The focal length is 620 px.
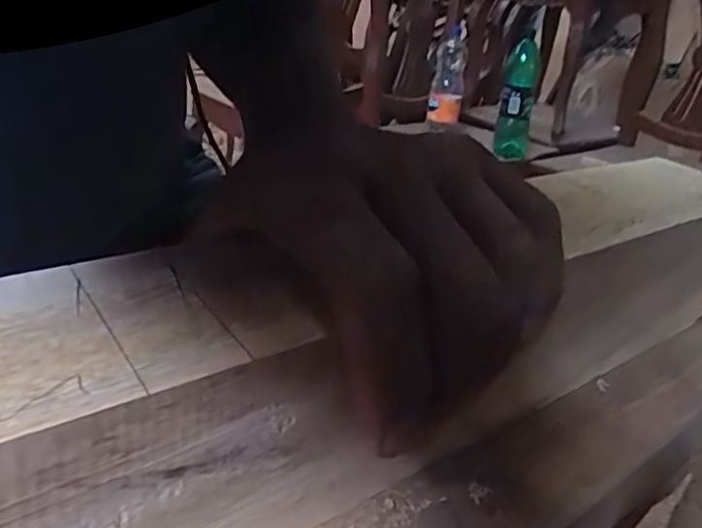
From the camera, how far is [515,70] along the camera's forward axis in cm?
169.5

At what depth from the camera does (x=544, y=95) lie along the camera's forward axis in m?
2.31

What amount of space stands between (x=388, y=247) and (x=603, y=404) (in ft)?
0.52

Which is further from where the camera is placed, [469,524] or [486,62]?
[486,62]

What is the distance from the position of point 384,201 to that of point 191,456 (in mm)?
88

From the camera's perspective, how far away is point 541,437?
0.25 m

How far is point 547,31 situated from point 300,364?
247.4 centimetres

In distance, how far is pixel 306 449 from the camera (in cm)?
17.9

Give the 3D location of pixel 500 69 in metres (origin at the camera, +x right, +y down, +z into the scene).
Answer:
(0.546, -0.709, 2.269)

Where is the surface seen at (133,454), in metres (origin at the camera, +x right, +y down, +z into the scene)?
(-0.050, 0.044, 0.143)

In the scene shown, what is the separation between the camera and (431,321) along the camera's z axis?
0.556ft

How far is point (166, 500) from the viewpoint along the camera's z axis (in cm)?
15.5

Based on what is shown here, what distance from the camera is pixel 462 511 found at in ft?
0.70

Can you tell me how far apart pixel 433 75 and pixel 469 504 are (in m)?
1.78

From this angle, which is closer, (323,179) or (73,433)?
(73,433)

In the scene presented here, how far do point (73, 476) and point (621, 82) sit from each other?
252.7cm

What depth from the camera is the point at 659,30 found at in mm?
2036

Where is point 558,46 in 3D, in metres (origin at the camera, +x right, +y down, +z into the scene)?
(0.753, -0.791, 2.262)

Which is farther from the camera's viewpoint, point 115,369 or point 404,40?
point 404,40

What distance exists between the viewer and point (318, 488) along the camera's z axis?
0.19 metres

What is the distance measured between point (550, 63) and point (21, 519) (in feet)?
7.98

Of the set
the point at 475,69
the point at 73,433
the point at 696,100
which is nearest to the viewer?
the point at 73,433

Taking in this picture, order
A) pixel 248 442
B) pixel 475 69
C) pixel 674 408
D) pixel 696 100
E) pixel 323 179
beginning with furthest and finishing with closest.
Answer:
pixel 475 69 → pixel 696 100 → pixel 674 408 → pixel 323 179 → pixel 248 442
